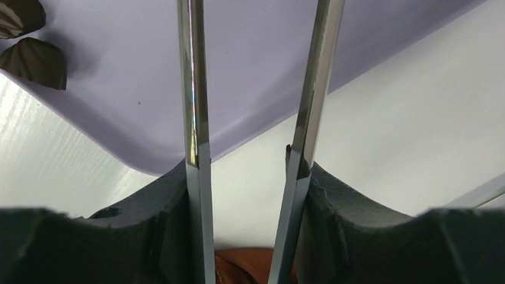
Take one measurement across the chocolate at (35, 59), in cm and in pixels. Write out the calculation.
Physical size ≈ 2.0 cm
Opposite edges: (29, 80), (42, 41)
Apparent size = sqrt((42 - 29)^2 + (80 - 41)^2) = 41 px
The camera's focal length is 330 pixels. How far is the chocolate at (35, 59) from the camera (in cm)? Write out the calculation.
Distance from the camera = focal length * physical size / apparent size = 330 * 2.0 / 41 = 16.1 cm
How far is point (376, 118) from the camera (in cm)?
18.0
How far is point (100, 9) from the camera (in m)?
0.15
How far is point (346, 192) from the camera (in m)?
0.09
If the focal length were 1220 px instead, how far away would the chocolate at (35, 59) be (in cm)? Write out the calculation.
Distance from the camera = focal length * physical size / apparent size = 1220 * 2.0 / 41 = 59.5 cm
